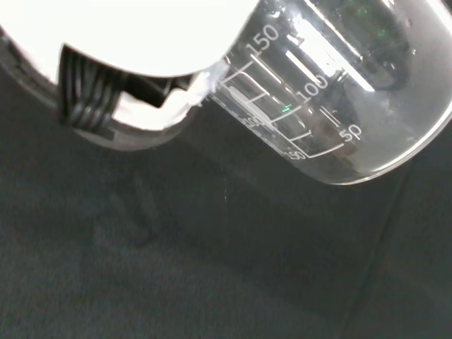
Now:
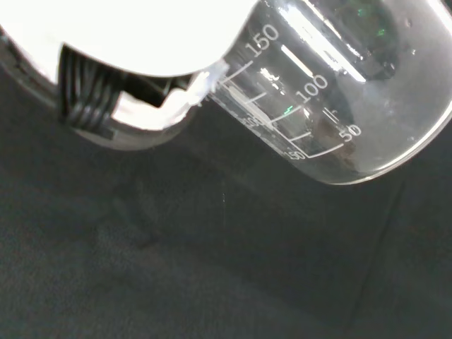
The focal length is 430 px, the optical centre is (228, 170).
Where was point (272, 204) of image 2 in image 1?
[274, 200]
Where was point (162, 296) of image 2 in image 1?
[161, 297]
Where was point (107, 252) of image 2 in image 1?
[104, 251]
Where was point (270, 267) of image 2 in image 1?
[270, 265]
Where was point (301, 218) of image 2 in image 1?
[303, 215]
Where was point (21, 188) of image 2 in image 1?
[12, 184]
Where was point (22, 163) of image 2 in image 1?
[13, 158]
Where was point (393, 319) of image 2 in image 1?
[391, 316]
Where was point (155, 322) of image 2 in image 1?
[153, 323]
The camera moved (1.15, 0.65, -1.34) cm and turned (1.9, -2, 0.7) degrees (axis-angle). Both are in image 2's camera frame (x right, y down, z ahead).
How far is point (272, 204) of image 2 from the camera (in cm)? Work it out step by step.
Match in image 1: (274, 200)
Lens distortion: small
With the camera's turn undone = (274, 200) rotated by (-1.9, 2, -0.7) degrees = (290, 214)
Disparity in x = 290 - 272 = 18 px
Pixels from centre = 290 - 228 = 62 px
Depth = (focal length · move right - pixels from centre · move ahead) / disparity = (430 · 1.15 - 62 · (-1.34)) / 18 = (494.5 - (-83.08)) / 18 = 577.58 / 18 = 32.1 cm
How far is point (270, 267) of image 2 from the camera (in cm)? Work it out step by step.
Match in image 1: (270, 265)
Lens distortion: small
With the camera's turn undone = (270, 265) rotated by (-1.9, 2, -0.7) degrees = (287, 280)
Disparity in x = 287 - 270 = 17 px
Pixels from centre = 287 - 228 = 59 px
Depth = (focal length · move right - pixels from centre · move ahead) / disparity = (430 · 1.15 - 59 · (-1.34)) / 17 = (494.5 - (-79.06)) / 17 = 573.56 / 17 = 33.7 cm
